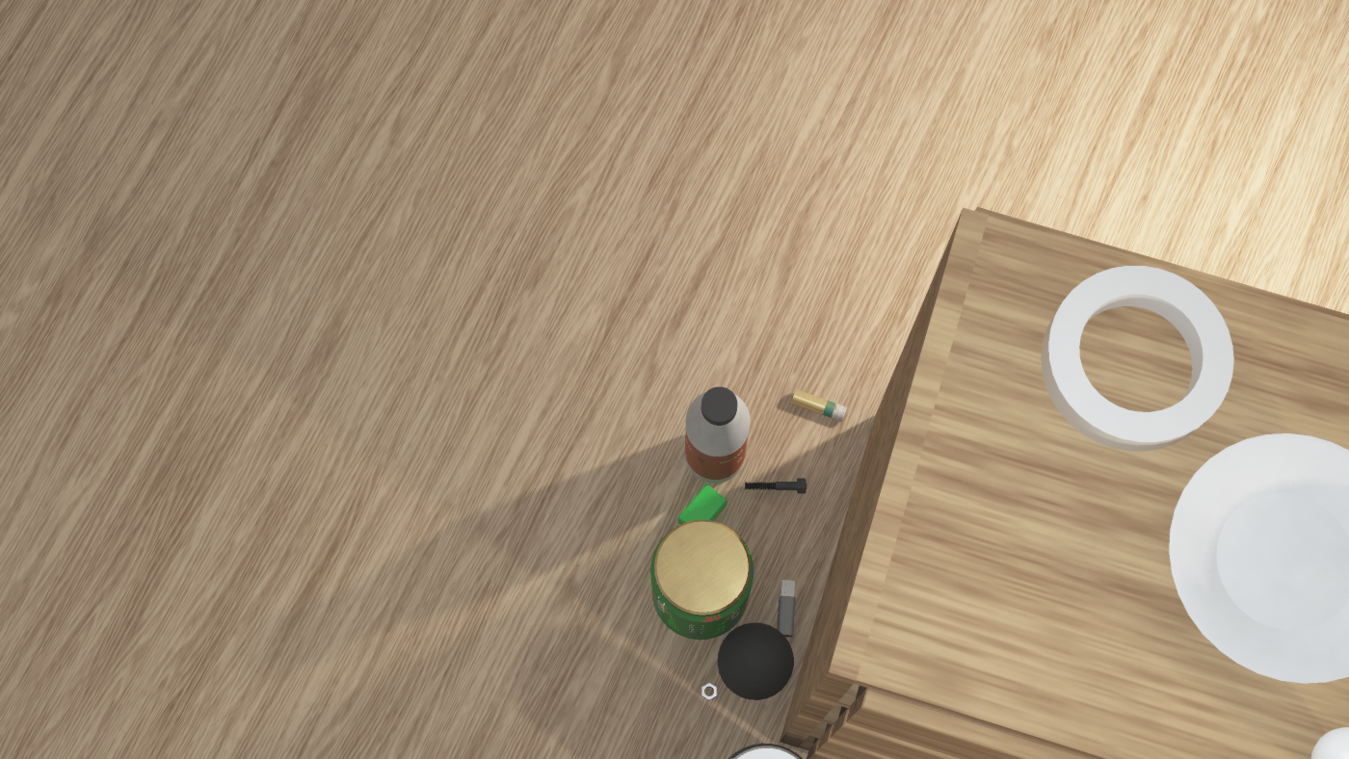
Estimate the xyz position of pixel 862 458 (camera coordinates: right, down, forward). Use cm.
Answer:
(17.3, 7.2, 163.7)

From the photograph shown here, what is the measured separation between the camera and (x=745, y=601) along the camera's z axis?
1506 mm

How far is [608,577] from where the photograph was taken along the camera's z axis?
161.0cm

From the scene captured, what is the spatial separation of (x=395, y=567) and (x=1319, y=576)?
0.835m

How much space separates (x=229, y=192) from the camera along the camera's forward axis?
1.712 metres

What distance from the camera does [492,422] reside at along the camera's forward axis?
64.94 inches

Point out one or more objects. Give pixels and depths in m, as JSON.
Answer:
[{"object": "ball", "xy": [755, 661], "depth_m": 1.523}, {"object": "plate", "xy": [1269, 556], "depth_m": 1.084}]

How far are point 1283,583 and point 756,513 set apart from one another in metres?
0.620

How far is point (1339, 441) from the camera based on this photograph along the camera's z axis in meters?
1.108

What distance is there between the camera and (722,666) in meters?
1.541

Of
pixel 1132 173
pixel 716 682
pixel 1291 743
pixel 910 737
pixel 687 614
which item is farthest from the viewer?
pixel 1132 173

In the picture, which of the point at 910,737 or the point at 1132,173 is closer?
the point at 910,737

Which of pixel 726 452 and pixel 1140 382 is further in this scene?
pixel 726 452

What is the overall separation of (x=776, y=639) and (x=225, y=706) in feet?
1.608

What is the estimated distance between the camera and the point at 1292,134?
5.671ft

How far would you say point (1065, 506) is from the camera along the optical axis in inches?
43.18

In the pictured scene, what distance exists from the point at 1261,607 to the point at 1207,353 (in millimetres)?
157

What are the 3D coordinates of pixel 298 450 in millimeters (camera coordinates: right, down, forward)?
(-346, 65, 1642)
